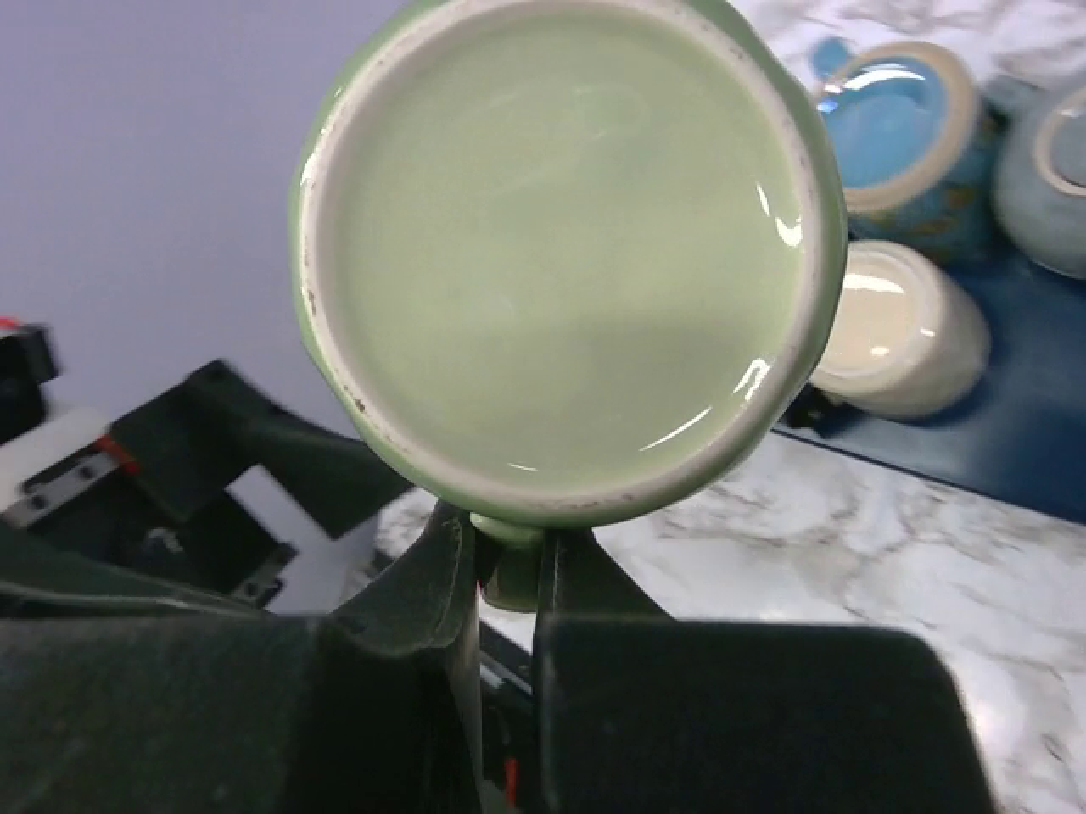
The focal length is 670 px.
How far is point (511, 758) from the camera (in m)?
0.578
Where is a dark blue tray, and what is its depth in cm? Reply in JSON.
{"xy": [1008, 445], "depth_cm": 36.4}
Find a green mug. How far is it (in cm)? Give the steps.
Position in the image: (570, 233)
Edges: (294, 270), (842, 270)
Size in the image = 842 - 294 = 548 px
Physical size ~ 7.4 cm
Depth = focal length * physical size / size in the image = 670 * 7.4 / 548 = 9.0 cm
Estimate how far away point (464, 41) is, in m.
0.086
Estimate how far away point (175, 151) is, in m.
0.584
